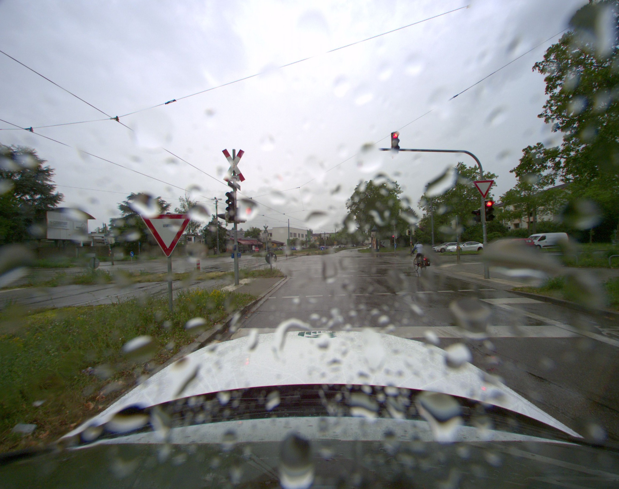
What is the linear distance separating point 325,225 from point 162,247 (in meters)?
32.6

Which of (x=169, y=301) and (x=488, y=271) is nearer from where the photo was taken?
(x=169, y=301)

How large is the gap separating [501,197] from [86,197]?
54.4 metres

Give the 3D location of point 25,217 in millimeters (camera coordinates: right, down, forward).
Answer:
(-41732, -3649, 33486)

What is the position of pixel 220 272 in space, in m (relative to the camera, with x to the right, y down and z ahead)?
(-5.40, 1.65, 13.36)

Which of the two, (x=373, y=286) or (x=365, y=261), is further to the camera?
(x=365, y=261)

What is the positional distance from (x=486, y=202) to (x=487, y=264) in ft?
100.0

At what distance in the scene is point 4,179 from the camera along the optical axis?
118 feet

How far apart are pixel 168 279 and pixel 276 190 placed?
21.9 feet

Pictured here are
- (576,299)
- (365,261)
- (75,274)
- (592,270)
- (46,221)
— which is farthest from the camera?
(46,221)

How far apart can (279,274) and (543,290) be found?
933 cm

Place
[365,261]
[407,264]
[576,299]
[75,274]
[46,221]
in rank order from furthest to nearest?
[46,221] > [365,261] > [407,264] > [75,274] > [576,299]

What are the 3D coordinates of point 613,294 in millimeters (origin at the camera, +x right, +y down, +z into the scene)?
(6617, 1121, 5114)

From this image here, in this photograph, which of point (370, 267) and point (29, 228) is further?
point (29, 228)

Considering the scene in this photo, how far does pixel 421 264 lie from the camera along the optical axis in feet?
40.0

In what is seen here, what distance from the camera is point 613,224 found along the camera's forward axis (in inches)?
1887

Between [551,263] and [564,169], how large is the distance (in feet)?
23.2

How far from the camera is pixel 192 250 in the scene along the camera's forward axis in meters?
41.8

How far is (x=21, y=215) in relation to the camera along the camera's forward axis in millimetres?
34858

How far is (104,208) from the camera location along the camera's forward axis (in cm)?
363

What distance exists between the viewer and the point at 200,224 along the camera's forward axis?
4854 cm

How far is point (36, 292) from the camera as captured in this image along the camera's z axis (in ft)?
28.1

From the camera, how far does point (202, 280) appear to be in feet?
34.9
